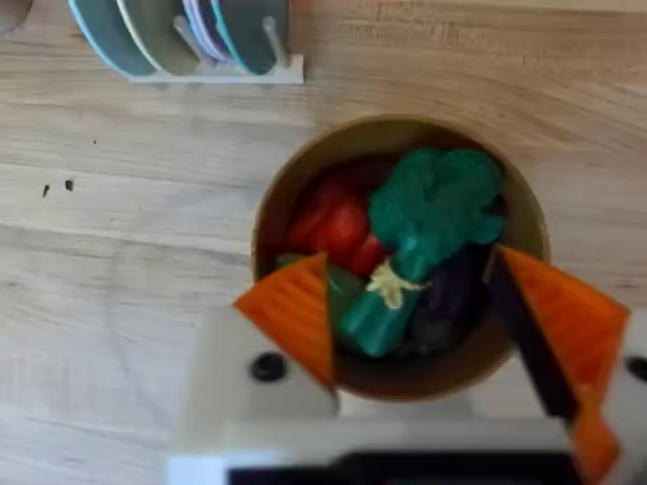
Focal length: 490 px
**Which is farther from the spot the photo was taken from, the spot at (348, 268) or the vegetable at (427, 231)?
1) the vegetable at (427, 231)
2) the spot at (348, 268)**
2)

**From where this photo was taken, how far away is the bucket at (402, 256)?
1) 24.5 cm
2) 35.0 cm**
1)

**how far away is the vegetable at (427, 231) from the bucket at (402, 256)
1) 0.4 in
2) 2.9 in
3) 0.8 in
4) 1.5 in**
3)

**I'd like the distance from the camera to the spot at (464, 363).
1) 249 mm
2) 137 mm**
1)

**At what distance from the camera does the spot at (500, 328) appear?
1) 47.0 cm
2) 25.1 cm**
2)

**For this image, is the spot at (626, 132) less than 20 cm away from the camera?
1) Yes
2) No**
2)

